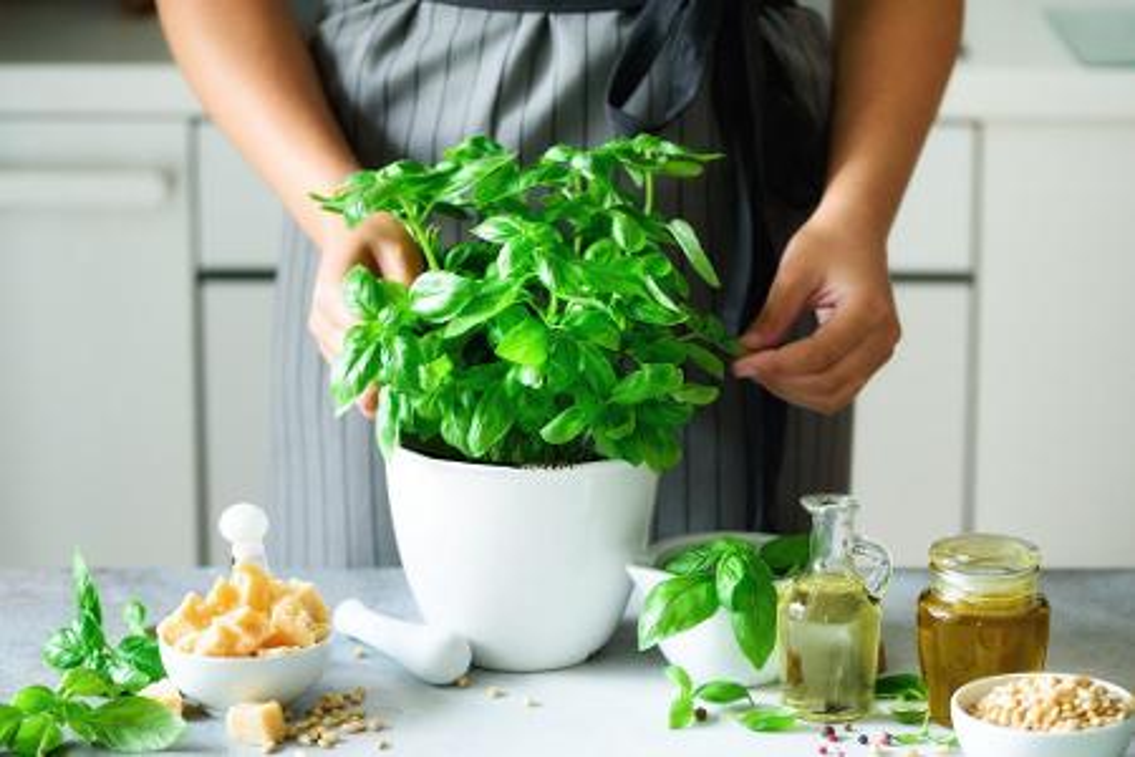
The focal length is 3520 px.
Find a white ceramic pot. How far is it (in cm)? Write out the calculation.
Pixel: (520, 553)
Edge pixels: (394, 531), (624, 571)
Span in pixels = sqrt((624 - 394)^2 + (571 - 531)^2) = 233 px
True span ≈ 13.6 cm
Distance from the camera = focal length * true span / span in pixels = 3520 * 13.6 / 233 = 205.5 cm
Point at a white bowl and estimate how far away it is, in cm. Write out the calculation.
Pixel: (245, 674)
Edge pixels: (170, 680), (326, 667)
Span in pixels = sqrt((326 - 170)^2 + (680 - 667)^2) = 157 px
True span ≈ 8.9 cm
Distance from the camera = focal length * true span / span in pixels = 3520 * 8.9 / 157 = 199.5 cm
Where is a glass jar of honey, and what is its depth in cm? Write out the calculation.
Pixel: (979, 614)
Edge pixels: (944, 722), (1005, 536)
Span in pixels = sqrt((1005 - 944)^2 + (722 - 536)^2) = 196 px
True span ≈ 11.1 cm
Distance from the camera = focal length * true span / span in pixels = 3520 * 11.1 / 196 = 199.3 cm
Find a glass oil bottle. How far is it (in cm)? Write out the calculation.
Pixel: (833, 616)
Edge pixels: (826, 720), (843, 495)
Span in pixels = sqrt((843 - 826)^2 + (720 - 495)^2) = 226 px
True span ≈ 12.8 cm
Distance from the camera = focal length * true span / span in pixels = 3520 * 12.8 / 226 = 199.4 cm
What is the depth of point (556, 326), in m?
1.962
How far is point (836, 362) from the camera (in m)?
2.262
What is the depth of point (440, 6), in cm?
242.5
